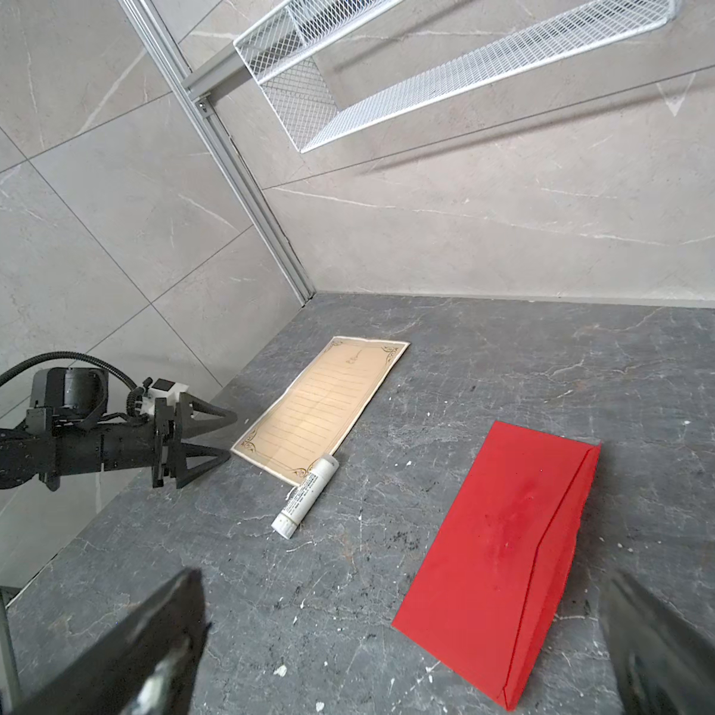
1. Pushing the red envelope rightward: does that bring it nearer the image centre?
no
2. Should someone behind the camera, looking the same way, grab the red envelope with their left or right hand if they want to reach across their body?
left
